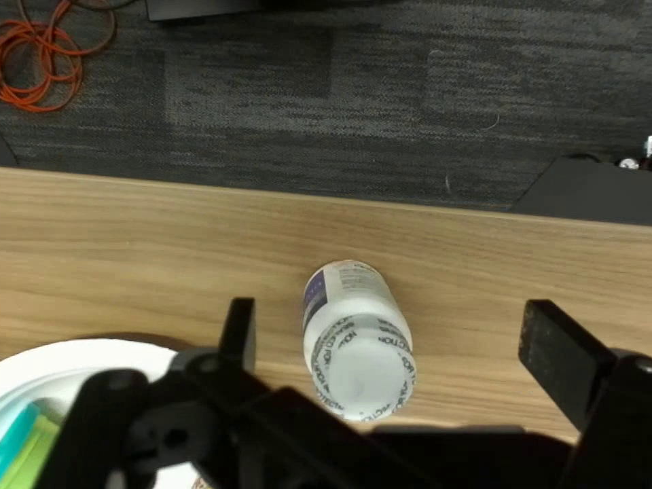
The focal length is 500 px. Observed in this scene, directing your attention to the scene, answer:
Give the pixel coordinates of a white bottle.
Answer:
[363, 370]

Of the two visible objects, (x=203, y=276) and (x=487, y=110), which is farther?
(x=487, y=110)

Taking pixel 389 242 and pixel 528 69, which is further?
pixel 528 69

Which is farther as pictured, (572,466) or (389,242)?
(389,242)

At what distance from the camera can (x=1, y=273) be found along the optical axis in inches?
10.19

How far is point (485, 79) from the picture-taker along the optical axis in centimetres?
137.7

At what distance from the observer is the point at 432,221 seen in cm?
26.4

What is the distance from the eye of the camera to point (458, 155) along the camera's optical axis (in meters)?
1.436

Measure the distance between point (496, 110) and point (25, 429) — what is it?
1.390 meters

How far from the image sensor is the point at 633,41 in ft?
4.446

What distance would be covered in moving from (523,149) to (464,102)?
0.719 ft

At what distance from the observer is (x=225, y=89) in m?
1.360

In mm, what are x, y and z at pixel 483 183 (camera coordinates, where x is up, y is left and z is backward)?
(177, -451, -1463)

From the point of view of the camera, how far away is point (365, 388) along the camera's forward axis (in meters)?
0.192

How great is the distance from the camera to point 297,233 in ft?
0.859

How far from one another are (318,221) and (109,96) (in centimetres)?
130.1

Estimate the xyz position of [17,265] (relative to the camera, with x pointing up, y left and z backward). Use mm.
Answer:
(-11, 166, -258)

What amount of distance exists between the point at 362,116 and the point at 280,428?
1.369m
